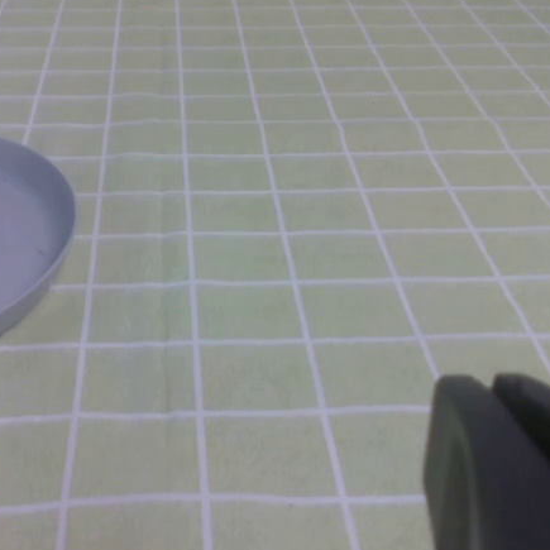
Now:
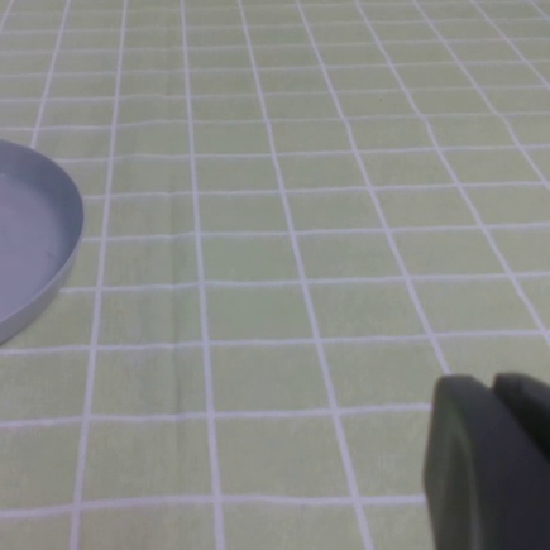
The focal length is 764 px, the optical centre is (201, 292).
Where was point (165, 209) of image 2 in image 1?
[156, 208]
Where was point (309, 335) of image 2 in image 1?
[299, 335]
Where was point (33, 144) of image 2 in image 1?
[25, 141]
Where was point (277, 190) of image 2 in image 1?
[269, 190]
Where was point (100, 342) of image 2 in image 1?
[90, 339]
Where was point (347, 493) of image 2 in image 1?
[334, 493]
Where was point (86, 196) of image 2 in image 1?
[78, 194]
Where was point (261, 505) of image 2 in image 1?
[248, 503]
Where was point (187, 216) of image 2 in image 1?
[179, 216]
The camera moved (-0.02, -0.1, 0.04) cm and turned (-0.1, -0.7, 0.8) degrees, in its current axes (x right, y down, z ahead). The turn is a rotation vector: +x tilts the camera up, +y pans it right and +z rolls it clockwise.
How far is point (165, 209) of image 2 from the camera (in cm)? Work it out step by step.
In image 1: (156, 208)
Lens distortion: small
Corrected for the turn = (156, 208) rotated by (0.1, 0.7, -0.8) degrees = (164, 207)
Shift in y = 207 − 209 = -2 px, too small to triangulate
Depth ≈ 42.9 cm
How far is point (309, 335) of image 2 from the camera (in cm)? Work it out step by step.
In image 1: (299, 335)
Lens distortion: small
Corrected for the turn = (299, 335) rotated by (0.1, 0.7, -0.8) degrees = (309, 332)
Shift in y = 332 − 335 = -3 px, too small to triangulate
Depth ≈ 35.0 cm
